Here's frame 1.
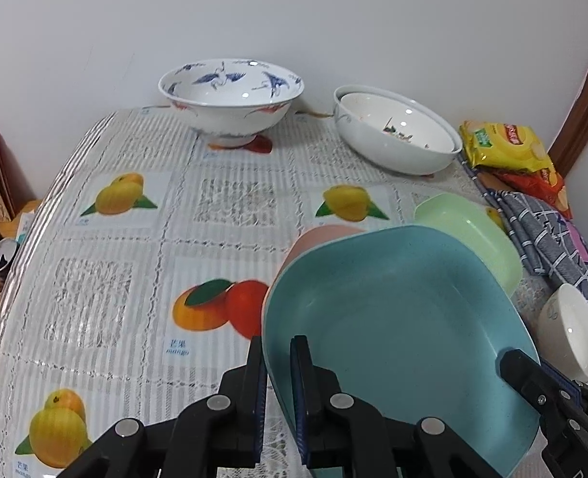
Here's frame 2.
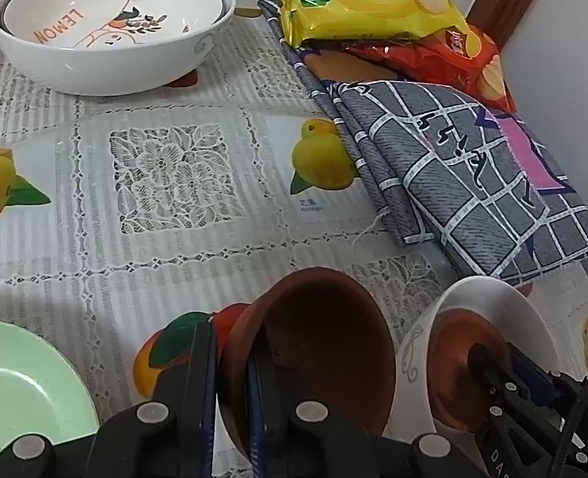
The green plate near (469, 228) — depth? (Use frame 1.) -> Estimated at 340 mm.
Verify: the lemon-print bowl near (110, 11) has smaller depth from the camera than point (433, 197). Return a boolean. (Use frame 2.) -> False
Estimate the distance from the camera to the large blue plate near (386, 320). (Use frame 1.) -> The camera is 147 mm from the large blue plate near (386, 320).
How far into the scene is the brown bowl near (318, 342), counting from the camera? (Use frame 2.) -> That's 132 mm.
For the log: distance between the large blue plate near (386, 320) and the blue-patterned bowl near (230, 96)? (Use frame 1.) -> Close to 393 mm.
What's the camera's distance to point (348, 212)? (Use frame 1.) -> It's roughly 311 mm from the lens.
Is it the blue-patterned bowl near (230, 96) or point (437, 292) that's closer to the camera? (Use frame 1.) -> Point (437, 292) is closest.
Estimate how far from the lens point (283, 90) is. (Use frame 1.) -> Maybe 377 mm.
